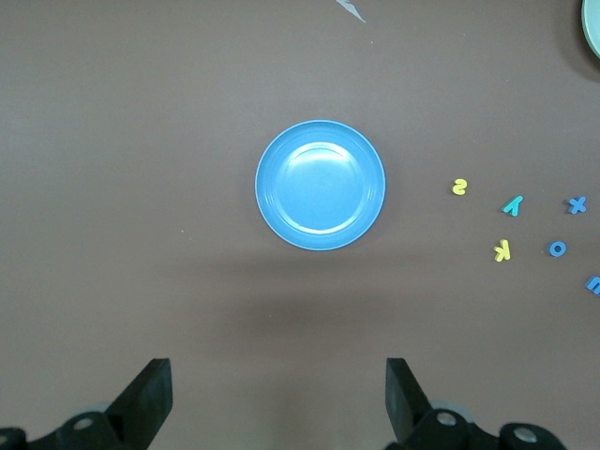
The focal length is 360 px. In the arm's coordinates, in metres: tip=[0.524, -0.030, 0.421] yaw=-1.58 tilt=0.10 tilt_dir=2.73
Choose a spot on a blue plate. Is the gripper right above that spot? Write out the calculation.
Blue plate: pixel (320, 172)
Where the gripper would land: (307, 220)
Offset right in the picture ≈ 0.021 m
Offset up in the picture ≈ 0.073 m
Picture right, in the arm's axes = (cos(yaw), sin(yaw)) = (cos(-1.58), sin(-1.58)) = (-0.009, -1.000)
Picture up, in the arm's axes = (-sin(yaw), cos(yaw)) = (1.000, -0.009)
Move = offset right × picture right + offset up × picture up = 0.021 × (-0.009, -1.000) + 0.073 × (1.000, -0.009) = (0.073, -0.022) m
New position = tip + move = (0.524, -0.030) + (0.073, -0.022) = (0.597, -0.052) m
Length of the move = √(0.073² + (-0.022)²) = 0.076 m
Lined up (within 0.02 m)? 0.076 ≥ 0.02, so no
